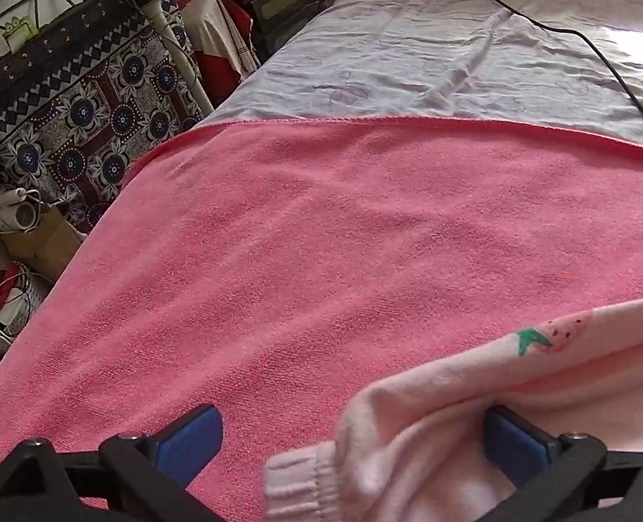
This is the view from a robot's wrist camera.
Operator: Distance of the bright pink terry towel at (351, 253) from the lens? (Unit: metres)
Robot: I'd say 0.216 m.
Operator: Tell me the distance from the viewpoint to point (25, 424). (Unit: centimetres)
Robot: Roughly 17.6 cm from the viewpoint.
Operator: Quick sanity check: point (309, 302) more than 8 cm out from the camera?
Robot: Yes
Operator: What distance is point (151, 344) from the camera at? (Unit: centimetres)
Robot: About 20.1 cm.
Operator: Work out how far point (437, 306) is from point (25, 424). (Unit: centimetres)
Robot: I get 21.0 cm.
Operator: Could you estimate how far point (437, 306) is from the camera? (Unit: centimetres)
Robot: I'd estimate 18.2 cm.
